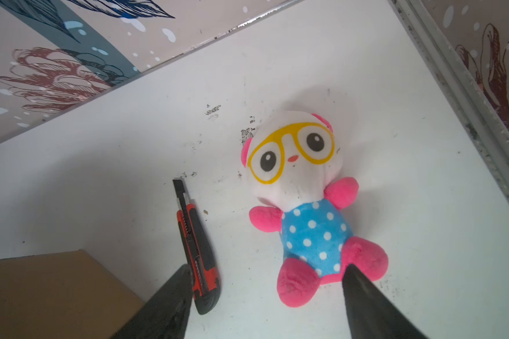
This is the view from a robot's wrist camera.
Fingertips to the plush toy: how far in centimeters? 12.1 centimetres.
